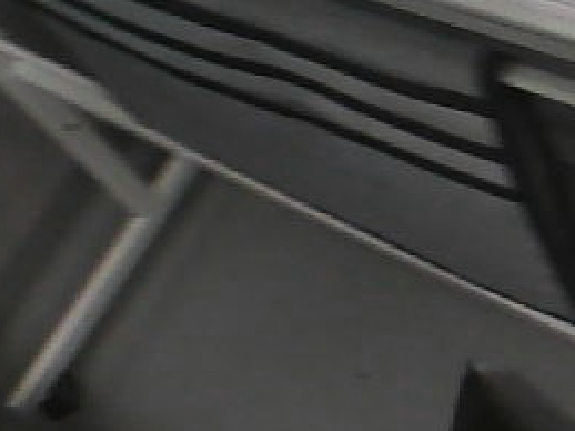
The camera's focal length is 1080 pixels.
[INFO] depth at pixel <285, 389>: 4 ft
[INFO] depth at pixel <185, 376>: 4 ft
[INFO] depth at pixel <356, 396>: 4 ft
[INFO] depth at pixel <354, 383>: 4 ft
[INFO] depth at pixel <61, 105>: 4 ft
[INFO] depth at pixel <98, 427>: 4 ft
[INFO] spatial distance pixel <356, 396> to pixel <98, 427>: 1 ft
